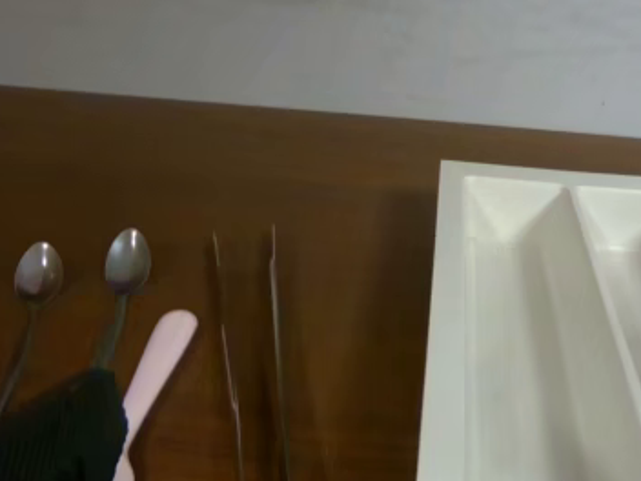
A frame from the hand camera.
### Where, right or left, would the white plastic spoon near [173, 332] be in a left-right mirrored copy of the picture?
Right.

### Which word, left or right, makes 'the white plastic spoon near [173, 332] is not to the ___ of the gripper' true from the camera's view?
Right.

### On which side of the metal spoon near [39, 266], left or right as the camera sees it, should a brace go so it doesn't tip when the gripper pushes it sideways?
Left.

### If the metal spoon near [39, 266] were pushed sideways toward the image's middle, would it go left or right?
Right.

